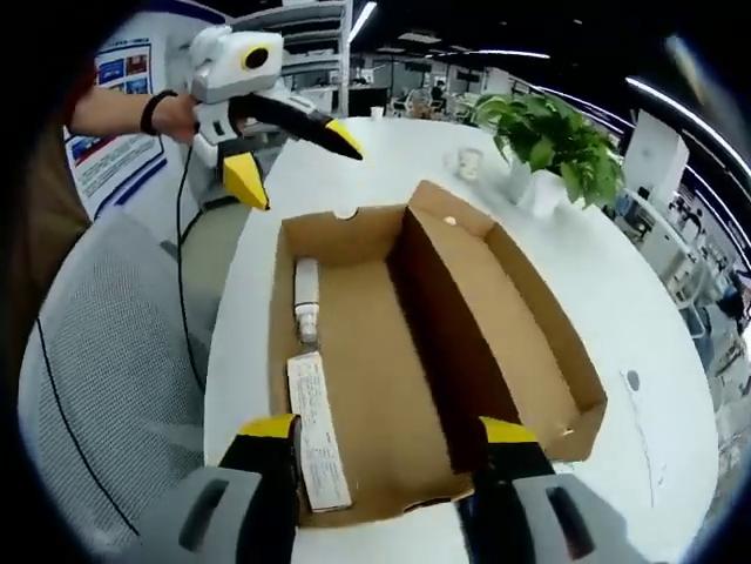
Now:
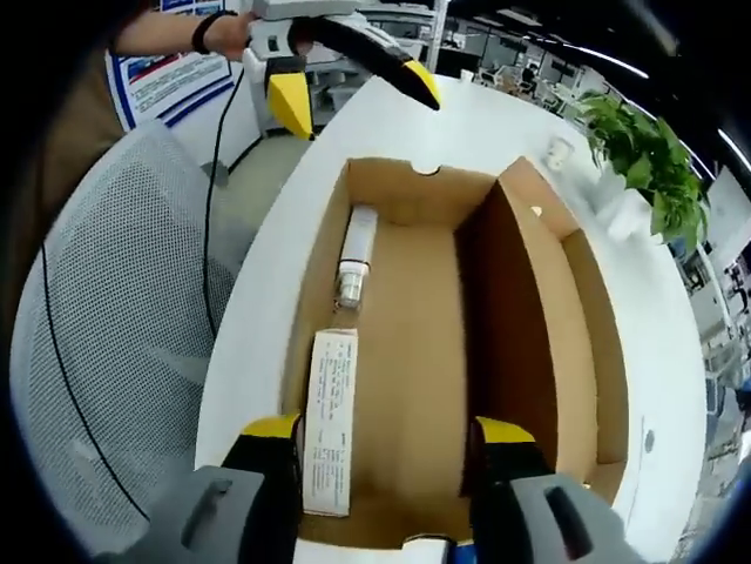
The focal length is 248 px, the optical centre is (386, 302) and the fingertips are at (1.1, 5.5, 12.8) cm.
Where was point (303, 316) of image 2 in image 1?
[275, 358]
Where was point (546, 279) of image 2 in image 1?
[470, 281]
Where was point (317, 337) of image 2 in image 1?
[289, 364]
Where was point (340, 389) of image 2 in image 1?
[316, 399]
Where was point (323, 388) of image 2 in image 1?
[302, 401]
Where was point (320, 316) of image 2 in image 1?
[289, 354]
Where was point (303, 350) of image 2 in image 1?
[280, 383]
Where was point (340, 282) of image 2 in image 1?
[299, 323]
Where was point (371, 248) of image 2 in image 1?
[318, 290]
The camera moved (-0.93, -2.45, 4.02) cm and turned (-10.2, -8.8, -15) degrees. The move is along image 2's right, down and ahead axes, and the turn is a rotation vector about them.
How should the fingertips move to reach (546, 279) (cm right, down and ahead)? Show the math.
Match in image 1: (470, 281)
Lens distortion: too large to triangulate
Depth ≈ 17.1 cm
Right of the camera ≈ 13.0 cm
Down from the camera ≈ -1.9 cm
Offset = (right, down, depth) - fingertips = (13.0, -1.9, 17.1) - (1.1, 5.5, 12.8) = (11.9, -7.4, 4.3) cm
Would the fingertips close on that exact spot? no
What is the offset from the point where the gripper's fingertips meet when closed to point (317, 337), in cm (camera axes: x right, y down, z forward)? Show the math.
Match in image 1: (289, 364)
Lens distortion: small
With the camera's turn undone = (289, 364) rotated by (10.2, 8.8, 15) degrees = (326, 297)
Disparity in y = 297 - 337 = -40 px
Pixels from centre = 297 - 302 = -5 px
Depth = (focal length * move down - pixels from centre * move ahead) / disparity = (248 * (-2.45) - (-5) * 4.02) / (-40) = (-607.6 - (-20.1)) / (-40) = -587.5 / (-40) = 14.7 cm
Right of the camera ≈ -4.2 cm
Down from the camera ≈ 2.2 cm
Offset = (right, down, depth) - fingertips = (-4.2, 2.2, 14.7) - (1.1, 5.5, 12.8) = (-5.3, -3.3, 1.9) cm
Would the fingertips close on that exact spot? no
